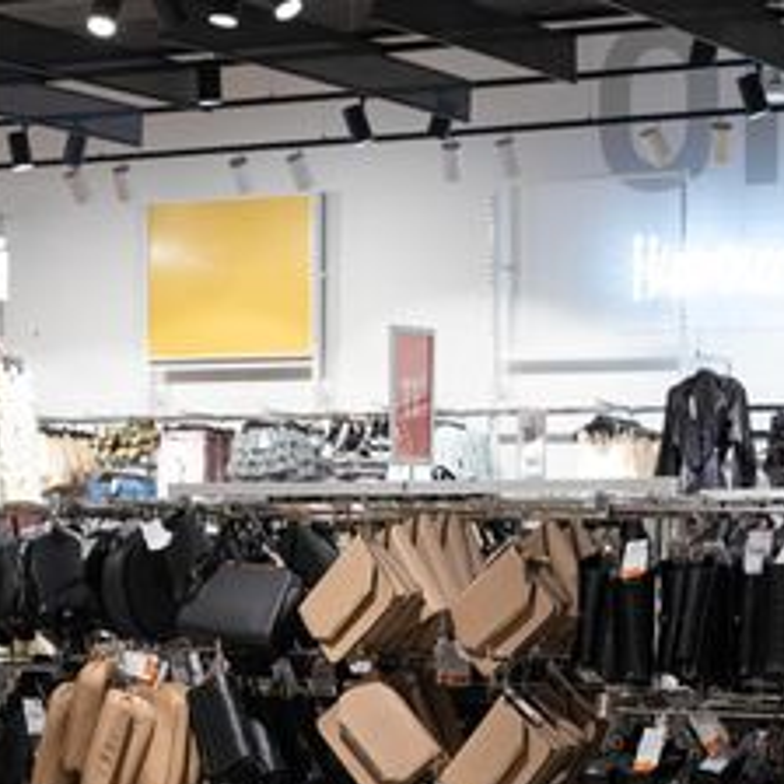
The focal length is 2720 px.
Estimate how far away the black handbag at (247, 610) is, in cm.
671.1
